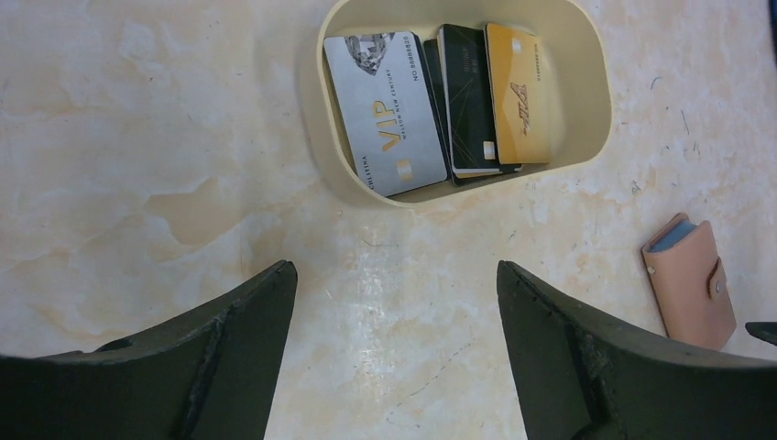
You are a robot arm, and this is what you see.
[request] Is the pointing axis of your fingers within 2 inches of the yellow-orange credit card at (x=513, y=45)?
[reply] No
[request] Tell me if the tool tip is pointed at the grey-white card at (x=376, y=61) with no more than 1.9 inches of miss.
[reply] Yes
[request] In the direction the gripper is pointing, how far off is the yellow-orange credit card at (x=513, y=45) in inches? A rough figure will do. Spell it out.
[reply] Six inches
[request] Compute the distance from the fingertips to the card holder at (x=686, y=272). Measure in inches. A rough figure will do. Spell it out.
[reply] Twelve inches
[request] Does the TCP fall short of the grey-white card at (x=376, y=61) after 3 inches along its heading?
[reply] Yes
